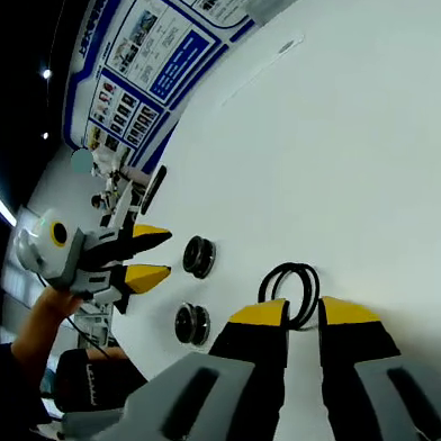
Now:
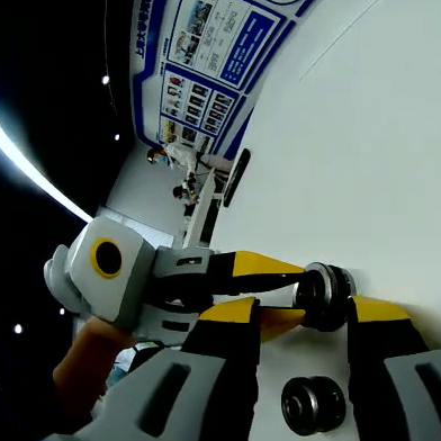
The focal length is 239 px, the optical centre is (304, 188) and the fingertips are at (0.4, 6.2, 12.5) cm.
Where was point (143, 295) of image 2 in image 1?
[78, 262]
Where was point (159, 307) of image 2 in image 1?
[88, 271]
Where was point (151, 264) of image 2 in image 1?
[82, 243]
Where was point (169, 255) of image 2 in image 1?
[93, 236]
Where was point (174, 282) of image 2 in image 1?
[98, 252]
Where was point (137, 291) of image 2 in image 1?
[75, 259]
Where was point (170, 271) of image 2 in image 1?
[94, 244]
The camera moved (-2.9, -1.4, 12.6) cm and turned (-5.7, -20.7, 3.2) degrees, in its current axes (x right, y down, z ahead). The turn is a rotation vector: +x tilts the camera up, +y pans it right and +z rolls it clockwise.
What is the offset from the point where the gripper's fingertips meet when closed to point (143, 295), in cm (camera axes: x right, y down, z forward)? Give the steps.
Same point in image 1: (78, 262)
Lens distortion: too large to triangulate
Estimated depth ≈ 14.0 cm
Right of the camera ≈ -12.4 cm
Down from the camera ≈ 8.3 cm
From the fingertips = (right, down, depth) − fingertips = (-12.4, 8.3, 14.0) − (0.4, 6.2, 12.5) = (-12.8, 2.1, 1.5) cm
Between the fingers? no
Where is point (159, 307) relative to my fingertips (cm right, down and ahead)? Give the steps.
Same point in image 1: (88, 271)
Lens distortion: noticeable, but triangulation still works here
Without the rotation = (88, 271) rotated by (5.7, 20.7, -3.2) degrees = (217, 239)
Parallax in y = 239 − 307 = -68 px
Pixels from centre = 239 − 188 = 51 px
Depth = (focal length × move down − pixels from centre × move ahead) ÷ parallax = (239 × (-1.4) − 51 × 12.6) ÷ (-68) = (-334.6 − 642.6) ÷ (-68) = -977.2 ÷ (-68) = 14.4 cm
Right of the camera ≈ -11.3 cm
Down from the camera ≈ 9.3 cm
From the fingertips = (right, down, depth) − fingertips = (-11.3, 9.3, 14.4) − (0.4, 6.2, 12.5) = (-11.7, 3.1, 1.9) cm
Between the fingers? no
